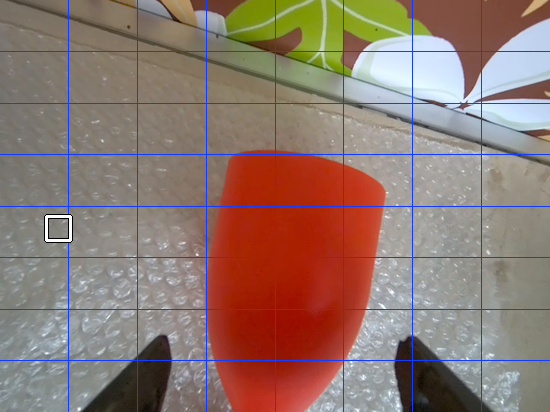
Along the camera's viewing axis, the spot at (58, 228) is 15.7 cm out.
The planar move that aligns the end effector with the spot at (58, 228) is 12.6 cm left and 0.0 cm up.
